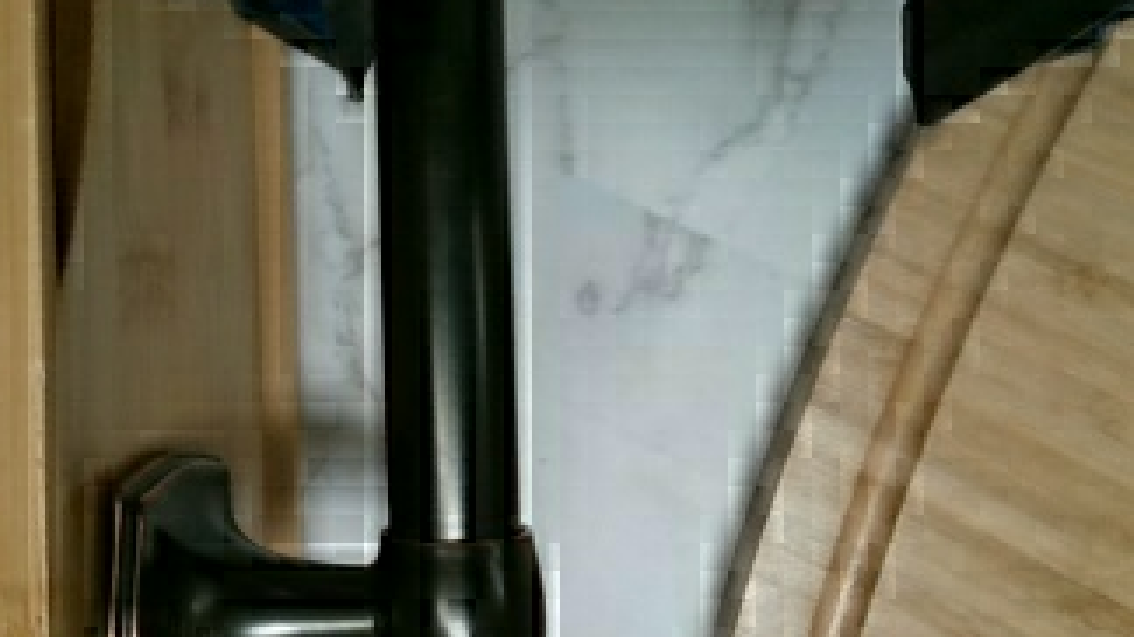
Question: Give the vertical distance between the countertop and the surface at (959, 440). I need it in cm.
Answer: Its height is 1.9 cm.

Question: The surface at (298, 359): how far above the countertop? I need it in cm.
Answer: Its height is 0.0 cm.

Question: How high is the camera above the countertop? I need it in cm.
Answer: The camera is at 25.7 cm.

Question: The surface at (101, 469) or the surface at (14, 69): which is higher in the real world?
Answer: The surface at (14, 69) is higher.

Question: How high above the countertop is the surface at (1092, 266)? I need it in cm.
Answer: It's 1.9 cm up.

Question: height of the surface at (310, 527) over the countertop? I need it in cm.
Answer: Its height is 0.0 cm.

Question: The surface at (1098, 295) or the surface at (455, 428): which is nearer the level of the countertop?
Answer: It's the surface at (1098, 295).

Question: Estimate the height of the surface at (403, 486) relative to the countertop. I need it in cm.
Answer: Its height is 8.7 cm.

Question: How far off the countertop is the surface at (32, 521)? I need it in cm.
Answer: Its height is 12.9 cm.

